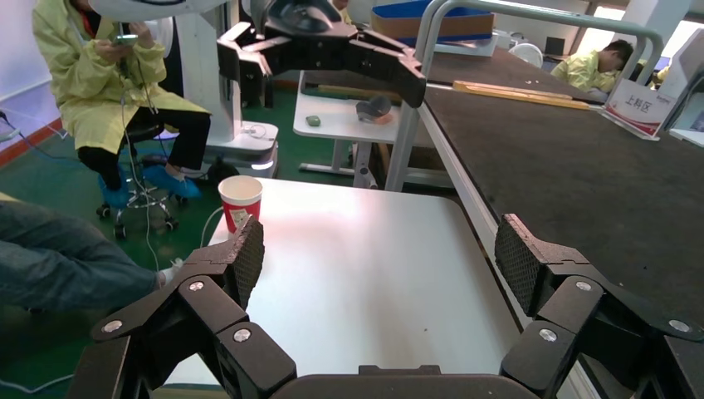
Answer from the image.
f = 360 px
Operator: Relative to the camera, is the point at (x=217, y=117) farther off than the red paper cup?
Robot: Yes
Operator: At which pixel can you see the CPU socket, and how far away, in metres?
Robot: I'd need a view that shows the CPU socket, and this one doesn't.
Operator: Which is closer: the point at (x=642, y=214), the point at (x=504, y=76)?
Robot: The point at (x=642, y=214)
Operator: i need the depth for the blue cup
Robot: There isn't a blue cup in this view.
